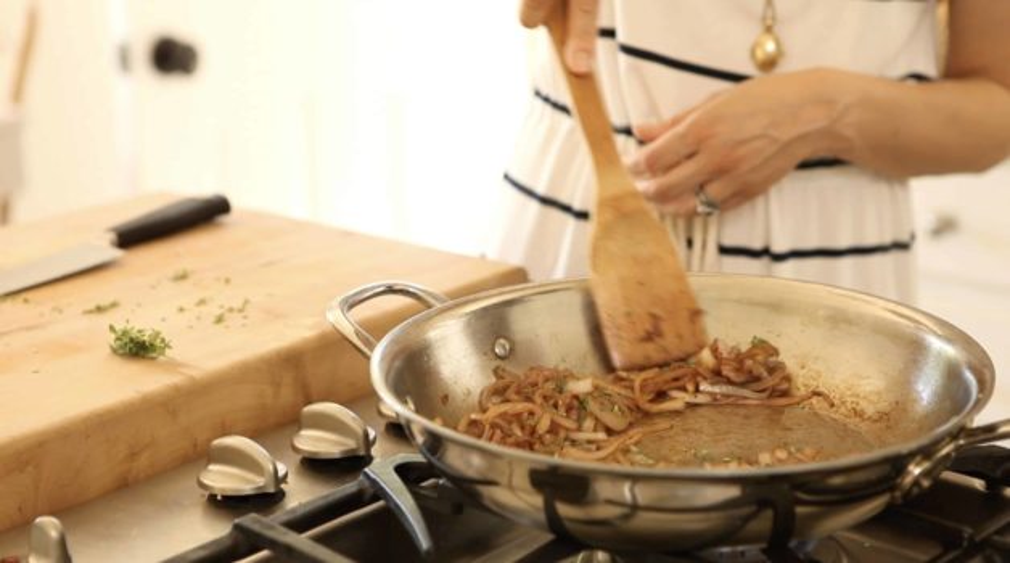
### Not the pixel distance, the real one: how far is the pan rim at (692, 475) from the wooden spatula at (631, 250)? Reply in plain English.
~28.9 cm

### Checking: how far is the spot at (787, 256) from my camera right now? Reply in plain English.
The depth is 147.6 cm.

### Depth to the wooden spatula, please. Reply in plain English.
119.9 cm.

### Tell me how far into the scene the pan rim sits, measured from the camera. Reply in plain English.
93.0 cm, roughly.

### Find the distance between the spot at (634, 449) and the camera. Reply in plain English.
I'd estimate 109.6 cm.

